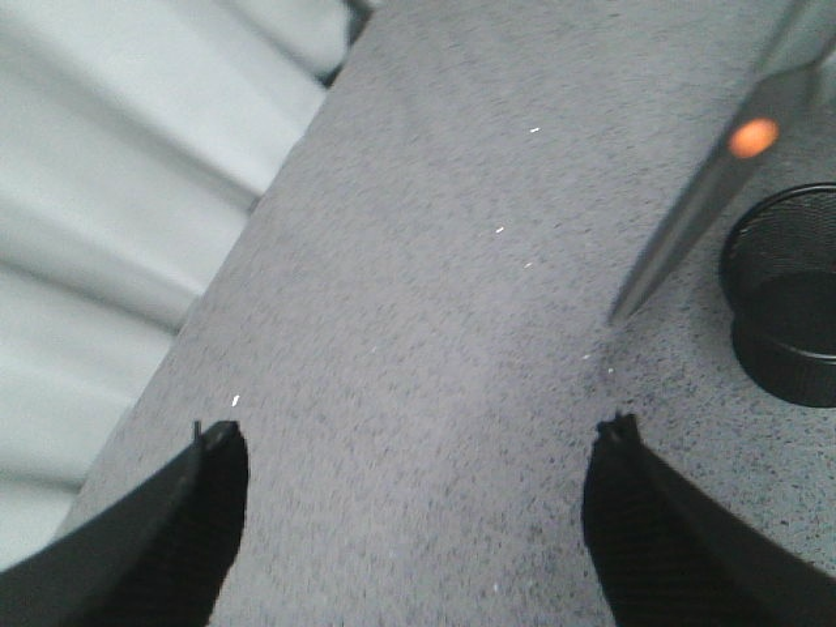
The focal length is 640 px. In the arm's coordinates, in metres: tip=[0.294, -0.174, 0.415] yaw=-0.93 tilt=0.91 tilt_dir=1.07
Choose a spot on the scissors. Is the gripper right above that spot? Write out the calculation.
Scissors: at (797, 68)
Where the gripper would land: (650, 561)
Offset right in the image ≈ 0.086 m
Offset up in the image ≈ 0.118 m
Image right, in the arm's axes = (cos(yaw), sin(yaw)) = (cos(-0.93), sin(-0.93)) = (0.598, -0.802)
Image up, in the arm's axes = (-sin(yaw), cos(yaw)) = (0.802, 0.598)
Move = offset right × image right + offset up × image up = 0.086 × (0.598, -0.802) + 0.118 × (0.802, 0.598) = (0.146, 0.002) m
Goal = tip + move = (0.294, -0.174) + (0.146, 0.002) = (0.440, -0.172) m
Length of the move = √(0.146² + 0.002²) = 0.146 m
Lined up (within 0.02 m)? 0.146 ≥ 0.02, so no
